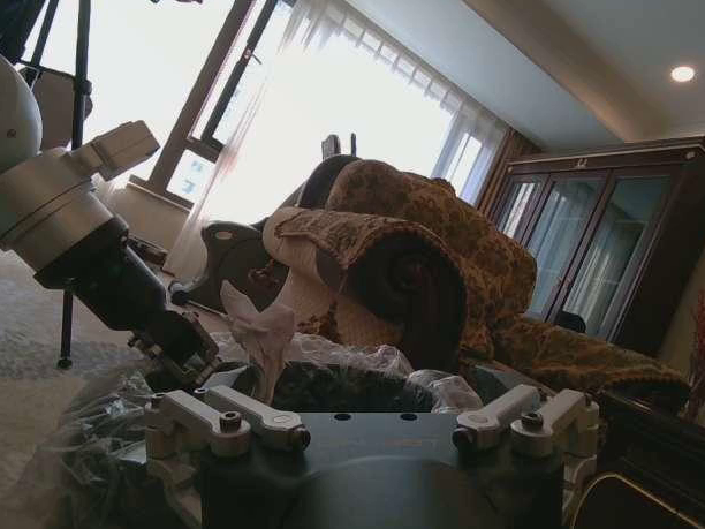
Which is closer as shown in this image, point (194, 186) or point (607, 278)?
point (607, 278)

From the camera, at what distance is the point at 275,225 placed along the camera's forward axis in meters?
1.448

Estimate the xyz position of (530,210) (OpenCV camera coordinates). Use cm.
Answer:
(134.8, -41.2, 344.4)

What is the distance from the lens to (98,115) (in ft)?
9.527

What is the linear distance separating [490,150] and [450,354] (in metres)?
3.388

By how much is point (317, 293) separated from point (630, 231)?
2321mm

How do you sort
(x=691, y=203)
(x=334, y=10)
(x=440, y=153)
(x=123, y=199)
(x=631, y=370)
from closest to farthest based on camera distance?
(x=631, y=370) < (x=691, y=203) < (x=123, y=199) < (x=334, y=10) < (x=440, y=153)

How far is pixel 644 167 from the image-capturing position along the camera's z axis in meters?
2.771

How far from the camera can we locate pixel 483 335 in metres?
1.561

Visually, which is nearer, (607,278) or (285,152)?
(607,278)

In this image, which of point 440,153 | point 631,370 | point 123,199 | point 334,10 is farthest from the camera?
point 440,153

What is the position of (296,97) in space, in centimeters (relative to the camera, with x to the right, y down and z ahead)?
(-40.8, -121.7, 327.7)

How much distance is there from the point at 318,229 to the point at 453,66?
2.857 metres

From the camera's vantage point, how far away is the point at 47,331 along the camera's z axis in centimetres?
124.0

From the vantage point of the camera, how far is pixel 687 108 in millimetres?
3052

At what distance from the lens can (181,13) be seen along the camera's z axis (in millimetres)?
3013

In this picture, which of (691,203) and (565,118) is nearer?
(691,203)

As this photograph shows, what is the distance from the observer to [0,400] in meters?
0.841

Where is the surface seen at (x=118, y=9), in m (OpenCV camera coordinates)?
(-1.516, -1.648, 2.871)

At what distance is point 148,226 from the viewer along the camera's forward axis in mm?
3045

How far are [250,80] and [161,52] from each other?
61.1 centimetres

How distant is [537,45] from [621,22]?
0.457 meters

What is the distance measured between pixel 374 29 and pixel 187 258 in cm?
222.8
